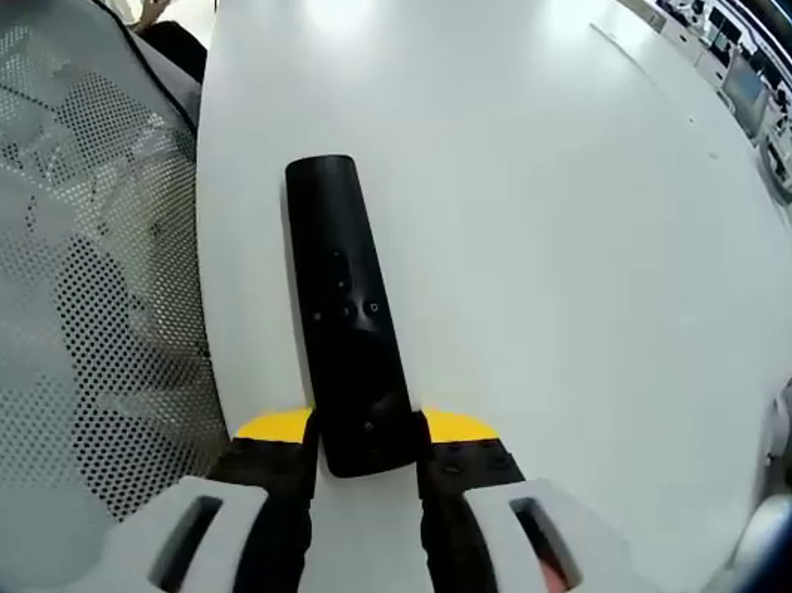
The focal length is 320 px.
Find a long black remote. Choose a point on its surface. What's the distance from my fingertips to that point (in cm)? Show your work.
Where the fingertips would meet: pixel (392, 398), depth ~ 12.8 cm
Long black remote: pixel (367, 425), depth ~ 10.9 cm
Forward = object depth - fingertip depth = 10.9 - 12.8 = -1.9 cm
Right of the fingertips ~ -1.1 cm
Down from the fingertips ~ 0.3 cm
Distance = sqrt(forward**2 + right**2 + down**2) = sqrt((-1.9)**2 + (-1.1)**2 + 0.3**2) = 2.2 cm
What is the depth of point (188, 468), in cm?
11.6
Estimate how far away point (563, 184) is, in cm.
16.6
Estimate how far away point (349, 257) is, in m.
0.134
